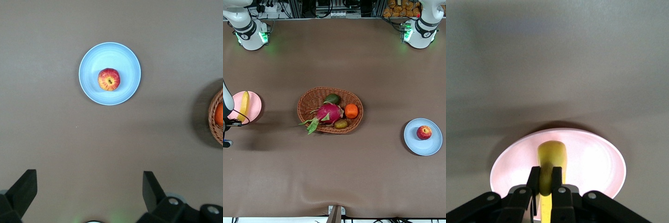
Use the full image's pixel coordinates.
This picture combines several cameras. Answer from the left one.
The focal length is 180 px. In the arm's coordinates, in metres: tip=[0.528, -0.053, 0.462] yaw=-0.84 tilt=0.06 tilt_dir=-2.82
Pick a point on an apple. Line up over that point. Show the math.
Apple: at (109, 79)
Spot straight below the gripper: (101, 112)
Offset right in the picture ≈ 0.026 m
Offset up in the picture ≈ 0.107 m
Picture right, in the arm's axes = (cos(yaw), sin(yaw)) = (cos(-0.84), sin(-0.84)) = (0.667, -0.745)
Picture up, in the arm's axes = (-sin(yaw), cos(yaw)) = (0.745, 0.667)
Move = offset right × picture right + offset up × picture up = 0.026 × (0.667, -0.745) + 0.107 × (0.745, 0.667) = (0.097, 0.052) m
New position = tip + move = (0.528, -0.053) + (0.097, 0.052) = (0.625, -0.001) m
Distance to move = √(0.097² + 0.052²) = 0.110 m
Lined up before moving (within 0.02 m)? 0.110 ≥ 0.02, so no
